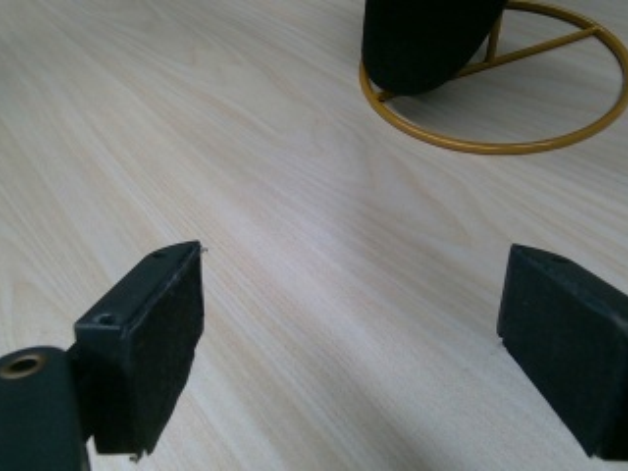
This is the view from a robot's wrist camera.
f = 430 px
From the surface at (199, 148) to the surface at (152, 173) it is 0.031 m.
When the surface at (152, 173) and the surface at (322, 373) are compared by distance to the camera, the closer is the surface at (322, 373).
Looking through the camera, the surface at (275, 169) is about 0.235 m away.
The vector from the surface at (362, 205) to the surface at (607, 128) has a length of 0.136 m.
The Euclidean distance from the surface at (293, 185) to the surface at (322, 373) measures 0.102 m.
